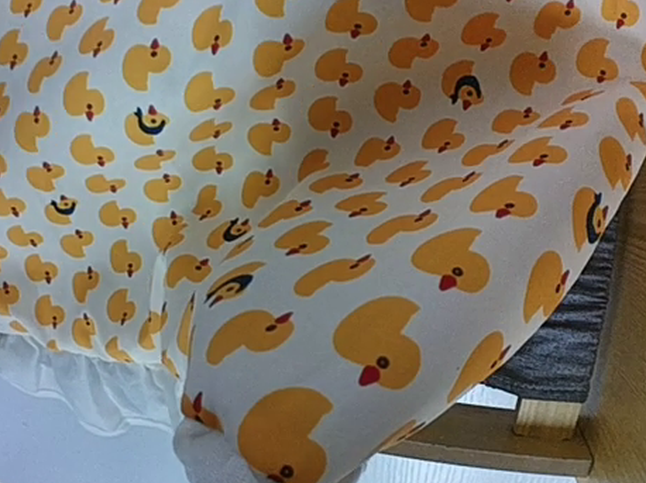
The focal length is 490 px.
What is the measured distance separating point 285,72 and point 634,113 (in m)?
0.108

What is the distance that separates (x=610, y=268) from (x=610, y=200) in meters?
0.089

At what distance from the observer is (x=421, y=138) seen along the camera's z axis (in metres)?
0.144

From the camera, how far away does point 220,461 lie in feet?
0.245

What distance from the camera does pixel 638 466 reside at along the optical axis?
0.445ft

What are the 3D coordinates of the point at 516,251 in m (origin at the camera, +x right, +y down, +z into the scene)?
(0.043, 0.002, 0.102)

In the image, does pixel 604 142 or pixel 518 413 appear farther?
pixel 518 413

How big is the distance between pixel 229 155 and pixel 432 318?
9.1 cm

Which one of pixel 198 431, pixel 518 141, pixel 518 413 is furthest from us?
pixel 518 413

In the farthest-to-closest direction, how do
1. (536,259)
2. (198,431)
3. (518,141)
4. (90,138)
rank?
1. (90,138)
2. (518,141)
3. (536,259)
4. (198,431)

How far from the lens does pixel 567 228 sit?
0.108m

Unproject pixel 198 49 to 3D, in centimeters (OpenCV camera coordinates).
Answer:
(-3.7, -5.9, 13.6)

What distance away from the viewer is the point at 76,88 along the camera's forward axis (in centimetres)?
14.4

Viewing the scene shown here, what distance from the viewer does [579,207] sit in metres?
0.111

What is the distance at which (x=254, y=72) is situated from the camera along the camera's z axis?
0.452 ft

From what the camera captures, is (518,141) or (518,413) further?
(518,413)

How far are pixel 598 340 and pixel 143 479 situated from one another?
0.369 metres

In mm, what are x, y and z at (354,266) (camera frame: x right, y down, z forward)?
(7, 5, 103)

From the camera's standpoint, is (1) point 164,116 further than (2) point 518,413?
No

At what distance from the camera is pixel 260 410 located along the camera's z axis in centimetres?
8.0

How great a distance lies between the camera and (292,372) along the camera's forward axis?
0.277 ft

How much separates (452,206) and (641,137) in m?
0.071

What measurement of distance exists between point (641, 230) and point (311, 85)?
145 mm
